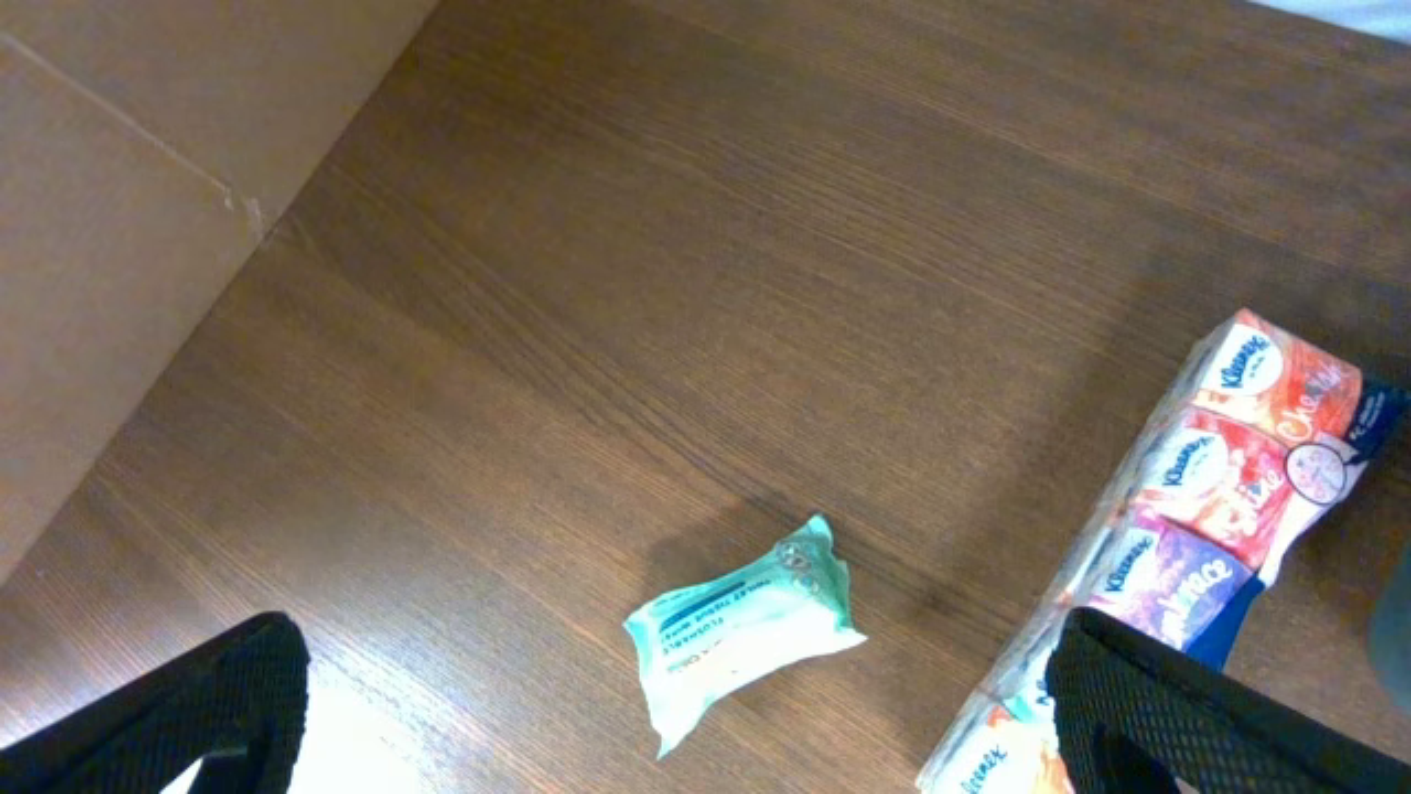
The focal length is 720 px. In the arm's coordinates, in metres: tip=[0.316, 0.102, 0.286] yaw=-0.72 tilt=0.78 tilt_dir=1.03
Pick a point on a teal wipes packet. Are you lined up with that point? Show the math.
Teal wipes packet: pixel (733, 627)
Where the gripper would land if lowered straight down: (799, 635)
Error right in the image ≈ -0.032 m
Error up in the image ≈ 0.003 m
Image right, in the arm's axes = (cos(yaw), sin(yaw)) = (cos(-0.72), sin(-0.72)) = (0.752, -0.659)
Image up, in the arm's axes = (-sin(yaw), cos(yaw)) = (0.659, 0.752)
Move = error right · image right + error up · image up = -0.032 · (0.752, -0.659) + 0.003 · (0.659, 0.752) = (-0.022, 0.023) m
Goal = tip + move = (0.316, 0.102) + (-0.022, 0.023) = (0.294, 0.125) m
Distance to move = √((-0.022)² + 0.023²) = 0.032 m
Lined up (within 0.02 m)? 0.032 ≥ 0.02, so no
